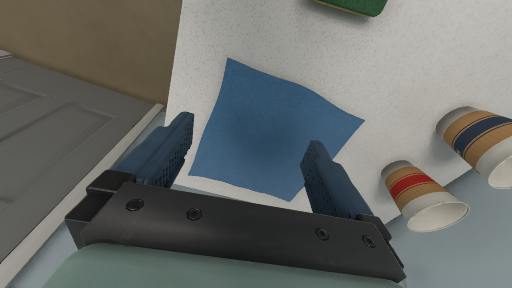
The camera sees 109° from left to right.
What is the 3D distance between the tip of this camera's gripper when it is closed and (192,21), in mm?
186

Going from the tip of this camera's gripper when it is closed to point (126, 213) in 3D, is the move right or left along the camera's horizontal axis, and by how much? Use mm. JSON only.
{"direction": "left", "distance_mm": 33}

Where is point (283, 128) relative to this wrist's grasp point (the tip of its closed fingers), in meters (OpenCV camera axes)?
(0.052, -0.025, 0.171)

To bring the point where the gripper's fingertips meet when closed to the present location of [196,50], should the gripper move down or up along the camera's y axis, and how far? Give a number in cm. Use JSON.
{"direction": "up", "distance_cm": 12.5}

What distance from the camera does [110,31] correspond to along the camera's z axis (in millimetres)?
1006

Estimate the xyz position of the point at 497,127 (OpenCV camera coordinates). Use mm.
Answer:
(330, -23, 251)

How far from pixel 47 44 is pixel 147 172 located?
1590mm

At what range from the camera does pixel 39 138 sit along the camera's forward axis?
2.553 ft

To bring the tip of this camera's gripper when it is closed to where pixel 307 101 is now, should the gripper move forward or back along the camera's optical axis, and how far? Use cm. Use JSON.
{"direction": "forward", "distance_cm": 14.1}

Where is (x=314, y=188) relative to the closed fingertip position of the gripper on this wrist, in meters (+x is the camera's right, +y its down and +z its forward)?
(0.045, 0.033, -0.024)

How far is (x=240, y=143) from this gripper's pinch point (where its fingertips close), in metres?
0.191

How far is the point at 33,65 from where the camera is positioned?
1082 millimetres

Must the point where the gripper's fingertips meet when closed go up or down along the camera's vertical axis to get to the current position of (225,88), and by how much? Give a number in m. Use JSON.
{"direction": "up", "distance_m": 0.082}

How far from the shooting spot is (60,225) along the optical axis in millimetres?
583

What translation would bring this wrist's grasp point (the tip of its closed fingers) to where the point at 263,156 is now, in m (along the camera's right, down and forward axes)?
(0.019, 0.027, 0.210)

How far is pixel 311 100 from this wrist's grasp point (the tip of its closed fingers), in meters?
0.181

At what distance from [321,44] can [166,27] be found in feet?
3.510

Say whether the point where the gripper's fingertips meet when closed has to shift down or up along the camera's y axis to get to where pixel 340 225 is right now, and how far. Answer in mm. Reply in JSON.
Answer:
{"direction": "down", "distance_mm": 32}

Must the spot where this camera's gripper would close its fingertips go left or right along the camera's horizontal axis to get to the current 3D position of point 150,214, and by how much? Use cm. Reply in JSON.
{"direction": "left", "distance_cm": 2.7}

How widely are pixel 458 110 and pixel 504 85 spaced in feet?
0.217
